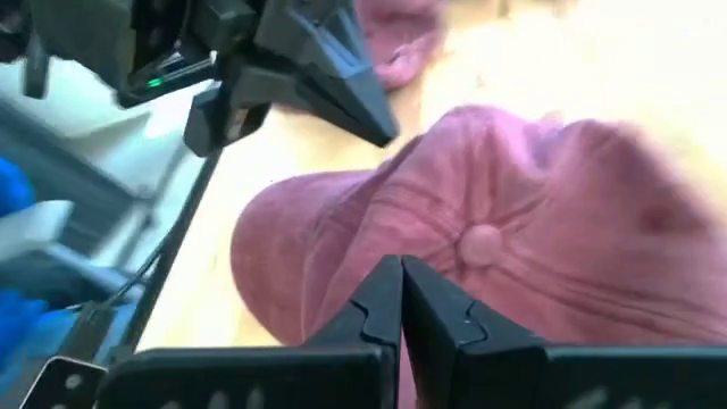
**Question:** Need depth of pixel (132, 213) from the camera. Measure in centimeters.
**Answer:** 211.9

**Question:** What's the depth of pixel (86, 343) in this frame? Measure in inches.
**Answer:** 10.3

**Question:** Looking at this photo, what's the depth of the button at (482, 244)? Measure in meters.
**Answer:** 0.155

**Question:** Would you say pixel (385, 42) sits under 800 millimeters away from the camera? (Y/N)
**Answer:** Y.

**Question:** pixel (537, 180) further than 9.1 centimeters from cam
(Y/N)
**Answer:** Y.

